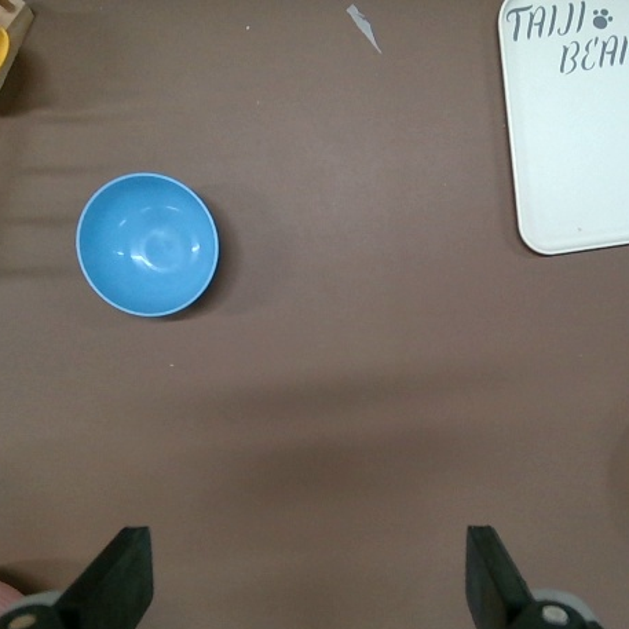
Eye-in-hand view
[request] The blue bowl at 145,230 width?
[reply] The real width of the blue bowl at 145,230 is roughly 13.5 cm.
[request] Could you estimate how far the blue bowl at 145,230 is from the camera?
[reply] In camera coordinates, the blue bowl at 145,230 has a depth of 54.6 cm.
